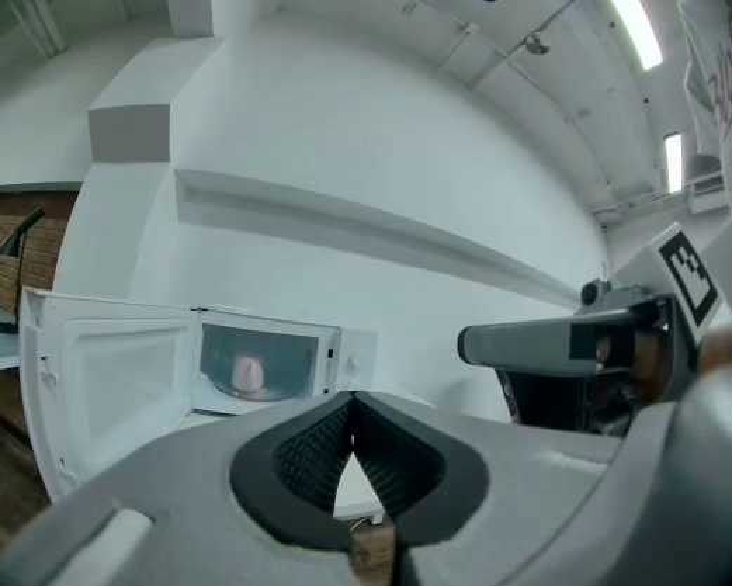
> what depth is the spot at pixel column 433, row 139 at
Use a full sentence.
The z-distance from the camera to the spot at pixel column 433, row 139 is 40.6 inches.
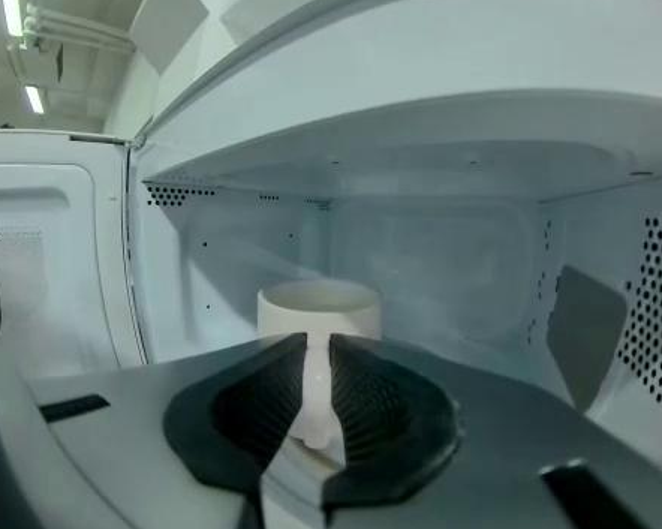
> what depth is the spot at pixel column 211, row 30 at
Use a full sentence.
The z-distance from the camera to the spot at pixel column 211, row 30 is 13.5 inches.
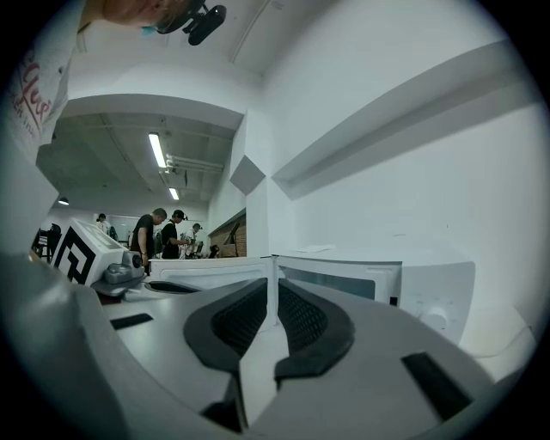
> what depth is the spot at pixel column 278, row 225 at
Use a full sentence.
The z-distance from the camera to the spot at pixel column 278, row 225 is 32.3 inches.
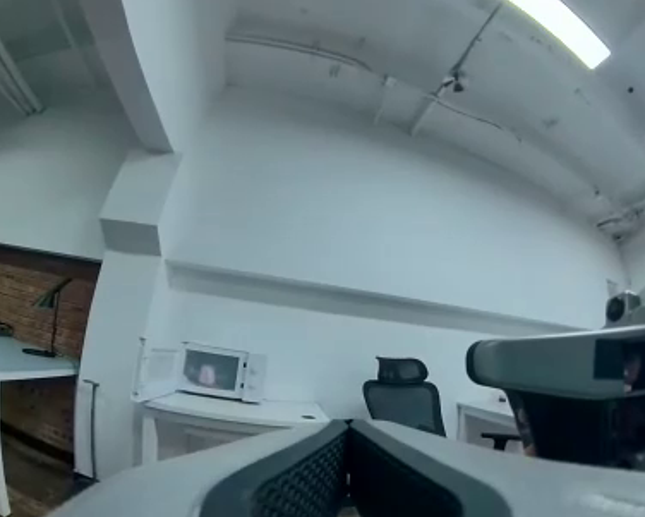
> what depth is the spot at pixel column 397, row 375 at
Use a full sentence.
The z-distance from the camera to the spot at pixel column 397, row 375 is 52.8 inches.
